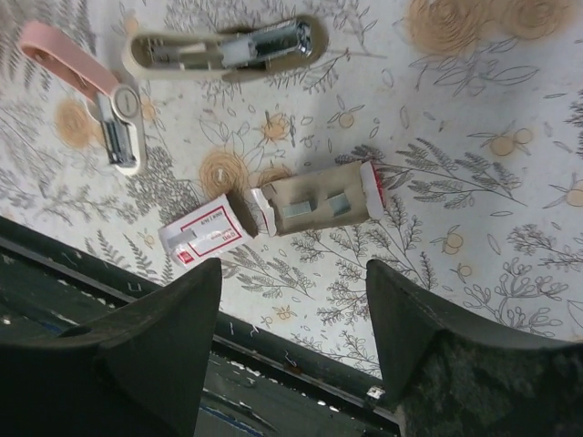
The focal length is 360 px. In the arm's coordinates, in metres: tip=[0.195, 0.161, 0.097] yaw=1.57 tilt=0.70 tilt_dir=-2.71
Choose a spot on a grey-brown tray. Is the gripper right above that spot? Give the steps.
Grey-brown tray: at (319, 202)
Spot straight below the gripper: (341, 219)
Gap right in the image ≈ -0.016 m
Gap up in the image ≈ 0.009 m
Image right, in the arm's axes = (cos(yaw), sin(yaw)) = (cos(1.57), sin(1.57)) = (0.001, 1.000)
Image up, in the arm's axes = (-sin(yaw), cos(yaw)) = (-1.000, 0.001)
Move = gap right × image right + gap up × image up = -0.016 × (0.001, 1.000) + 0.009 × (-1.000, 0.001) = (-0.009, -0.016) m
Target = tip + move = (0.195, 0.161) + (-0.009, -0.016) = (0.186, 0.145) m
Length of the move = √((-0.009)² + (-0.016)²) = 0.018 m
Lined up (within 0.02 m)? 0.018 < 0.02, so yes
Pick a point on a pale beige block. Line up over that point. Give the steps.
Pale beige block: at (227, 47)
Spot straight below the gripper: (341, 219)
Gap right in the image ≈ -0.069 m
Gap up in the image ≈ 0.105 m
Image right, in the arm's axes = (cos(yaw), sin(yaw)) = (cos(1.57), sin(1.57)) = (0.001, 1.000)
Image up, in the arm's axes = (-sin(yaw), cos(yaw)) = (-1.000, 0.001)
Move = gap right × image right + gap up × image up = -0.069 × (0.001, 1.000) + 0.105 × (-1.000, 0.001) = (-0.105, -0.069) m
Target = tip + move = (0.195, 0.161) + (-0.105, -0.069) = (0.090, 0.092) m
Length of the move = √((-0.105)² + (-0.069)²) = 0.126 m
Already lined up (within 0.02 m)? 0.126 ≥ 0.02, so no
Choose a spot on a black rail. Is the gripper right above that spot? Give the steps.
Black rail: at (276, 380)
Spot straight below the gripper: (341, 219)
Gap right in the image ≈ -0.051 m
Gap up in the image ≈ -0.140 m
Image right, in the arm's axes = (cos(yaw), sin(yaw)) = (cos(1.57), sin(1.57)) = (0.001, 1.000)
Image up, in the arm's axes = (-sin(yaw), cos(yaw)) = (-1.000, 0.001)
Move = gap right × image right + gap up × image up = -0.051 × (0.001, 1.000) + (-0.140) × (-1.000, 0.001) = (0.140, -0.051) m
Target = tip + move = (0.195, 0.161) + (0.140, -0.051) = (0.335, 0.110) m
Length of the move = √(0.140² + (-0.051)²) = 0.149 m
Lined up (within 0.02 m)? 0.149 ≥ 0.02, so no
